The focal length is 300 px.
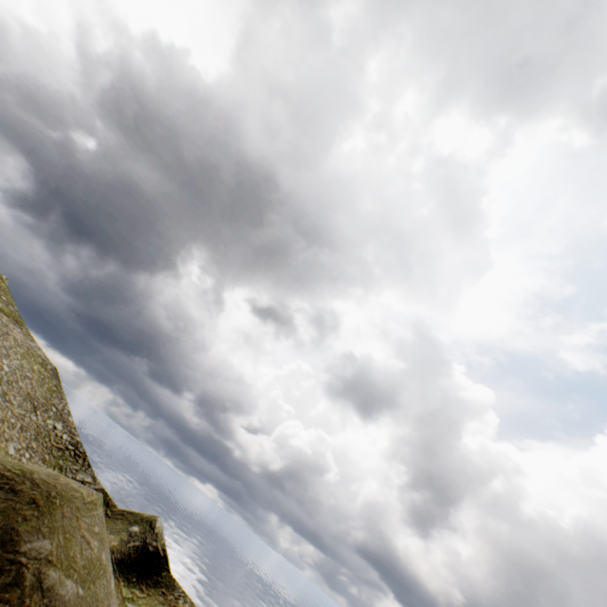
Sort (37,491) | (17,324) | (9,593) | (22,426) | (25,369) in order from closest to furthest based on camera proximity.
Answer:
(9,593)
(37,491)
(22,426)
(25,369)
(17,324)

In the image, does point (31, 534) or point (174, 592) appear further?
point (174, 592)

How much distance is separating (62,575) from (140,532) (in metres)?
22.7

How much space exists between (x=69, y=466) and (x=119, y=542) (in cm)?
1282

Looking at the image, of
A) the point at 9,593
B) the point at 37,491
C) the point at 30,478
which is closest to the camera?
the point at 9,593

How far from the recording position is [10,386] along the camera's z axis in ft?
116

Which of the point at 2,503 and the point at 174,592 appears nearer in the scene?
the point at 2,503

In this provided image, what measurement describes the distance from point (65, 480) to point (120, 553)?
17829 millimetres

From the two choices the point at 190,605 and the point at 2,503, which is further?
the point at 190,605

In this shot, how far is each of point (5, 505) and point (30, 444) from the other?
26573mm

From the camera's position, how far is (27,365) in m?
41.4

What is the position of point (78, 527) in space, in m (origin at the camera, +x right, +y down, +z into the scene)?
(-12.04, 11.99, 16.22)

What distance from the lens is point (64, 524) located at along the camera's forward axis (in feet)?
51.2

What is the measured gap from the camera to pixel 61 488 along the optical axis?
1692 centimetres

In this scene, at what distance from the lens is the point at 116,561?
28344 millimetres

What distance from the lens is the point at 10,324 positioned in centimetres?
4828

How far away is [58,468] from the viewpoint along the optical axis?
3559 centimetres

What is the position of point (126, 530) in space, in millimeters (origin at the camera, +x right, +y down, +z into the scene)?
(-18404, 23634, 31578)

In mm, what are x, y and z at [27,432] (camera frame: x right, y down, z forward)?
(-31200, 14610, 34250)

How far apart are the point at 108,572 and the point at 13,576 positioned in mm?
6631

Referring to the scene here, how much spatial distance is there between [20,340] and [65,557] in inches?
1726

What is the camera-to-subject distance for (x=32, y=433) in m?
35.0

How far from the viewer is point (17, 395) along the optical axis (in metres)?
35.8
